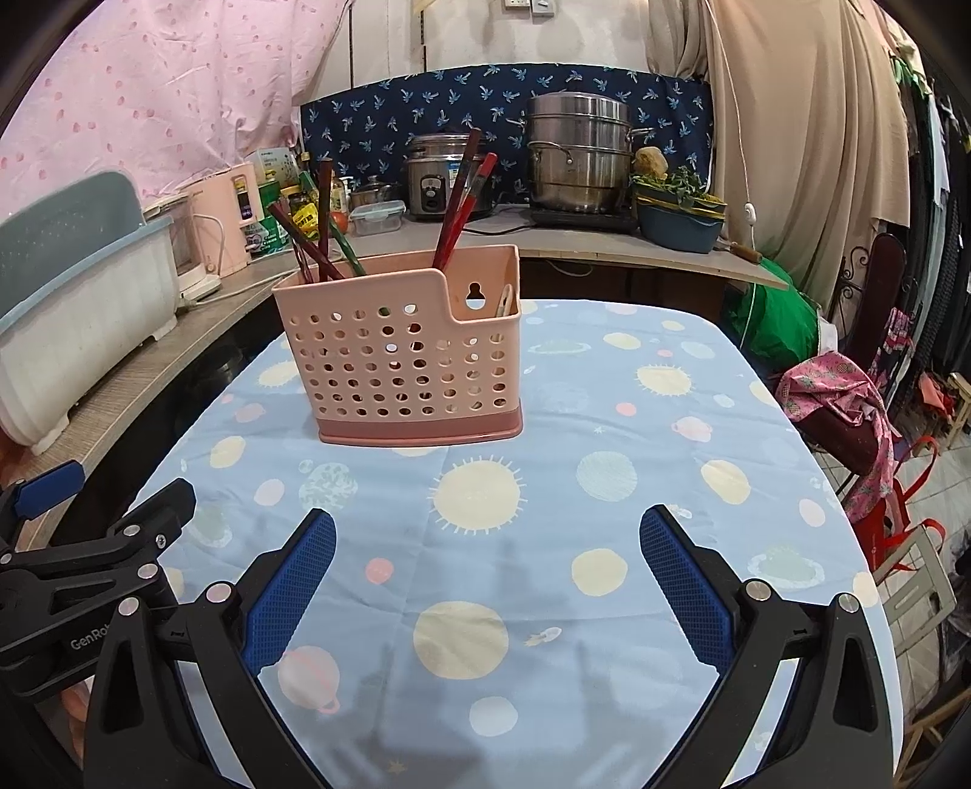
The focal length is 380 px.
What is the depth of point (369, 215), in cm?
84.4
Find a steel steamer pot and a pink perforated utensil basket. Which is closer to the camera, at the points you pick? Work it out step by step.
Steel steamer pot: at (577, 158), depth ≈ 73.4 cm
Pink perforated utensil basket: at (407, 358), depth ≈ 26.6 cm
Depths: 26.6 < 73.4
Closer: pink perforated utensil basket
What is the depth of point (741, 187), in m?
0.839
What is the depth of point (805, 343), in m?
0.758
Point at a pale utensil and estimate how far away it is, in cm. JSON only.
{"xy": [505, 302], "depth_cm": 29.2}
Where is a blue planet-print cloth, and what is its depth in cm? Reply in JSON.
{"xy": [607, 474], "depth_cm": 27.2}
